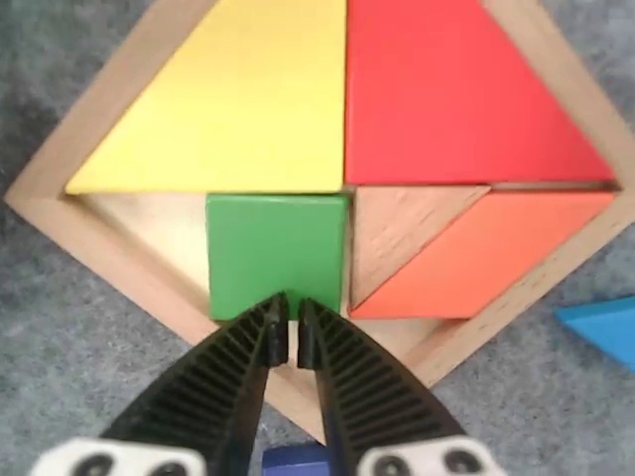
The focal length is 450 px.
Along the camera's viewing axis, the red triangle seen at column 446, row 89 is 11 centimetres out.
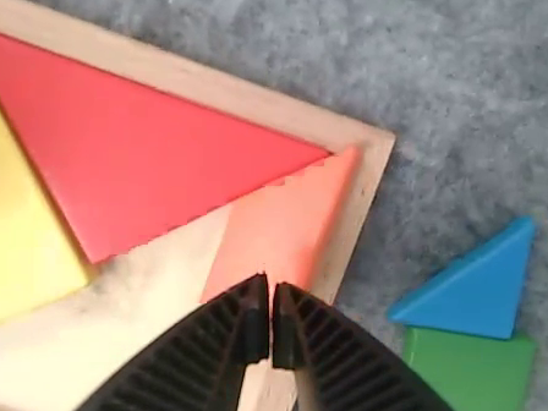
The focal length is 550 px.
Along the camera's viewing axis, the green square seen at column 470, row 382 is 15 centimetres out.
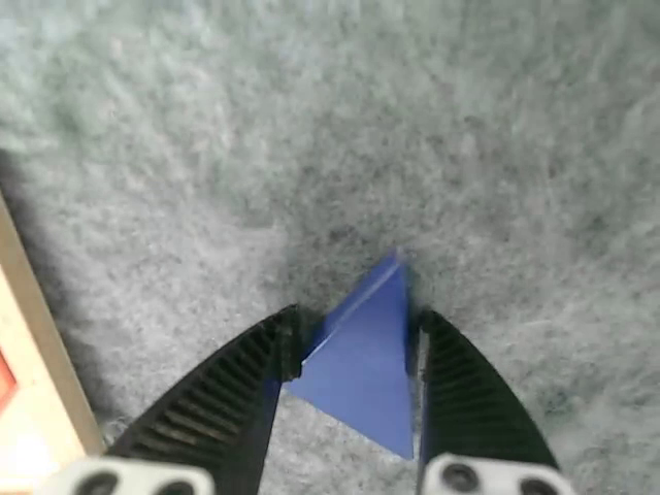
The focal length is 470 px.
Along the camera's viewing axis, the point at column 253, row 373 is 10 centimetres out.
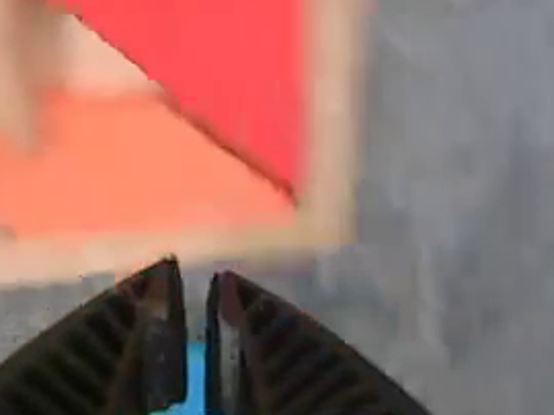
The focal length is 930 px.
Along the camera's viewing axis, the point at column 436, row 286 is 21 centimetres out.
